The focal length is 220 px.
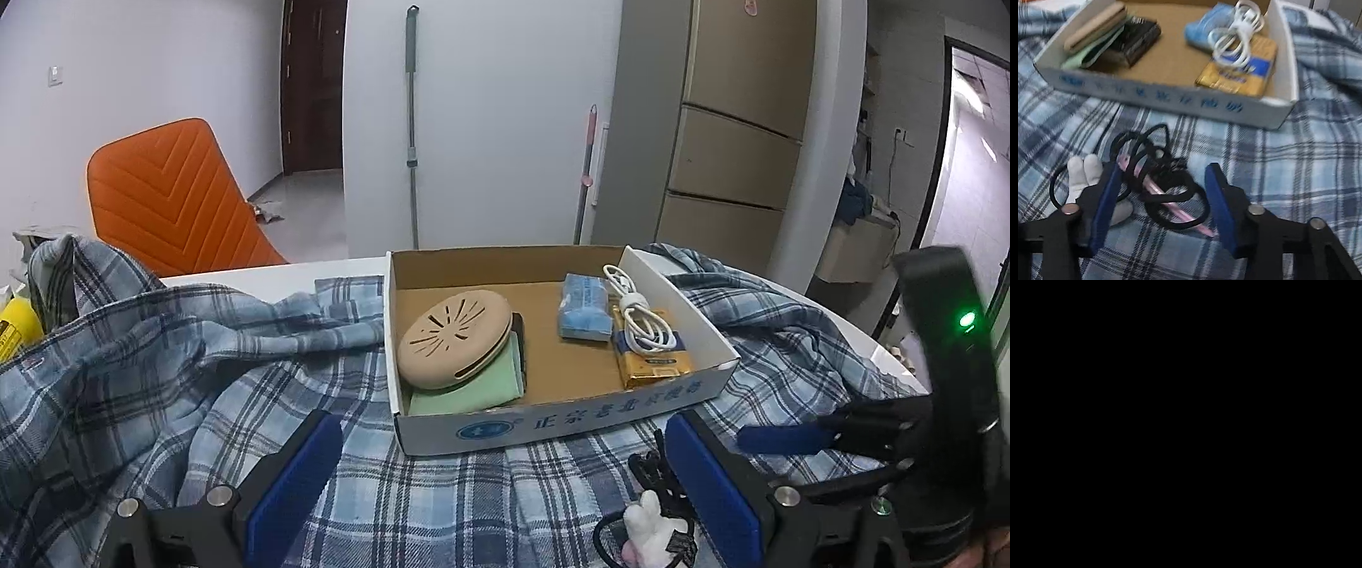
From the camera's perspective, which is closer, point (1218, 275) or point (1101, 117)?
point (1218, 275)

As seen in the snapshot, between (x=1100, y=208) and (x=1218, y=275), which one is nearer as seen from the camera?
(x=1100, y=208)

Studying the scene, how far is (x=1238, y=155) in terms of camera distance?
0.549 ft

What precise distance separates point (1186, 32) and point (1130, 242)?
0.207m

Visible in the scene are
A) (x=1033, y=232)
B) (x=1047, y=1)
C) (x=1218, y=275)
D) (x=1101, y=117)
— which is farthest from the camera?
(x=1047, y=1)

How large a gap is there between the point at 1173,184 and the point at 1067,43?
0.172 m

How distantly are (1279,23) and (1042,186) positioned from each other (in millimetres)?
280

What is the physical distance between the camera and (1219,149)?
17.1cm

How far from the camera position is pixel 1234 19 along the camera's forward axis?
19.9 centimetres

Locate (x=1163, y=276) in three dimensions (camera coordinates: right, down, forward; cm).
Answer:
(-1.4, 9.1, 12.4)

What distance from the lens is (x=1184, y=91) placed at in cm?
15.4

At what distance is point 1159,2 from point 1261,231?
1.014ft

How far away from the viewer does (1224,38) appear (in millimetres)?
188

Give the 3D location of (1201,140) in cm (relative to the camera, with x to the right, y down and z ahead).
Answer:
(0.9, 0.0, 17.5)

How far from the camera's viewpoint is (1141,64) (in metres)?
0.214

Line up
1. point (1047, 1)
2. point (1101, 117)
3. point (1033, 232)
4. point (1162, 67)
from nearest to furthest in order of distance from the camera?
point (1033, 232) < point (1101, 117) < point (1162, 67) < point (1047, 1)

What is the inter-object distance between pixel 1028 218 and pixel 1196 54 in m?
0.226

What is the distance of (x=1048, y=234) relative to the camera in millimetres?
58

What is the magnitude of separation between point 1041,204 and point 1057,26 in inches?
9.55

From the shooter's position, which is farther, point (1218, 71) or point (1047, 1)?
point (1047, 1)

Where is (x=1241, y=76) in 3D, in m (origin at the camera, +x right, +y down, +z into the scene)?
(0.046, -0.054, 0.180)

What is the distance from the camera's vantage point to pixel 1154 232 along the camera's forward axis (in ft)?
0.457

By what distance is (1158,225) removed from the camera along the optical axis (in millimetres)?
141
